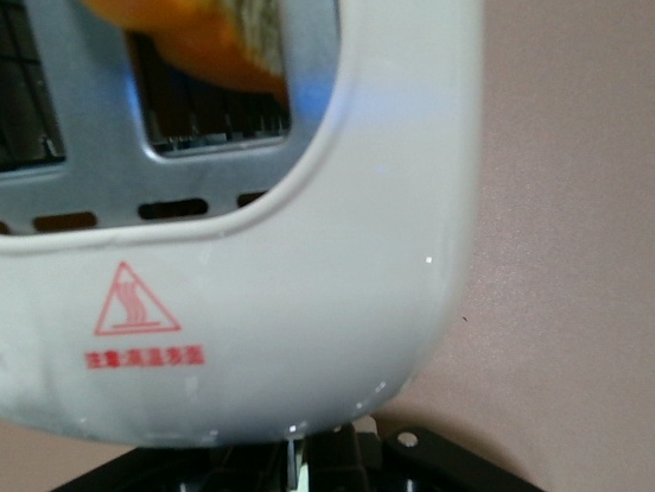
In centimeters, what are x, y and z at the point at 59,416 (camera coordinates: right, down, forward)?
(-5.5, 3.5, 9.4)

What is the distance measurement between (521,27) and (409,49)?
17.8cm

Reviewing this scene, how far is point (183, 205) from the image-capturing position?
0.082 metres

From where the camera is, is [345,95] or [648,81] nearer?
[345,95]

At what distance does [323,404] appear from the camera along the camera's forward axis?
0.277 ft

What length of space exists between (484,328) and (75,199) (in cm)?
21.1

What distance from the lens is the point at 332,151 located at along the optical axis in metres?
0.072

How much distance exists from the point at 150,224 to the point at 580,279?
21.9 centimetres

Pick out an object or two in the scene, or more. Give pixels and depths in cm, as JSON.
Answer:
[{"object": "toaster button", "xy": [296, 462], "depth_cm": 10.3}]

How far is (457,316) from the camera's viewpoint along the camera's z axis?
24.4 cm

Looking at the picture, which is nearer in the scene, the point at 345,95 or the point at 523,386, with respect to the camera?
the point at 345,95

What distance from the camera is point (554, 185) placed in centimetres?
22.2

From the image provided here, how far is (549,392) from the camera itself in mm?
243

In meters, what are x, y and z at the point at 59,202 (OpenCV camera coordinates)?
(-0.049, -0.008, 0.086)

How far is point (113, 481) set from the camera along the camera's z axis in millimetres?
88

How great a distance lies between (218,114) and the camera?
94 millimetres

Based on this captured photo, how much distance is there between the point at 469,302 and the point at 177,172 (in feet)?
0.639

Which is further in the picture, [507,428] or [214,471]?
[507,428]
